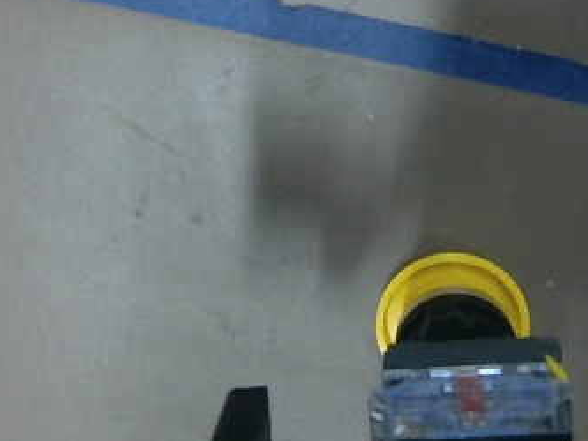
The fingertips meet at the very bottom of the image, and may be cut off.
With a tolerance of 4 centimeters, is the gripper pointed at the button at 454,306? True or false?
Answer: True
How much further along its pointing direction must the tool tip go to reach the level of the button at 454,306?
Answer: Roughly 0.028 meters ahead of the tips.
